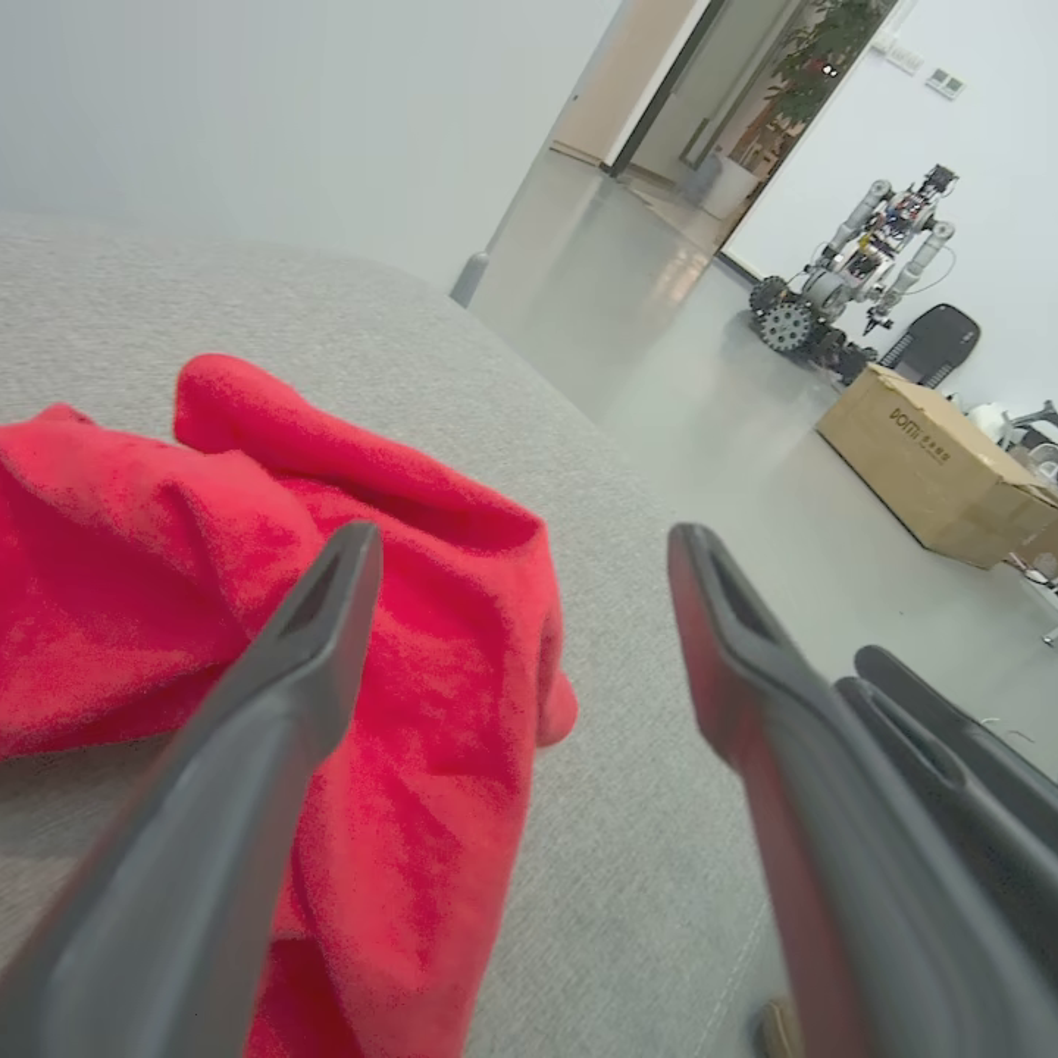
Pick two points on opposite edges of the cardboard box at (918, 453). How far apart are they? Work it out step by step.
Physical span ≈ 67.1 cm
Edge pixels: (848, 388), (1019, 547)
Apparent span = √((1019 - 848)² + (547 - 388)²) = 233 px
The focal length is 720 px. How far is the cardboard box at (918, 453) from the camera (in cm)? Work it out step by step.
Depth = focal length · physical span / apparent span = 720 · 67.1 / 233 = 207.3 cm
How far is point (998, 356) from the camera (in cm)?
321.8
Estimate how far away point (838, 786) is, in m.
0.066
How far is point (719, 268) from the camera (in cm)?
378.3
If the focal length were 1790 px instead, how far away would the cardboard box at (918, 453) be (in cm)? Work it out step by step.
Depth = focal length · physical span / apparent span = 1790 · 67.1 / 233 = 515.5 cm
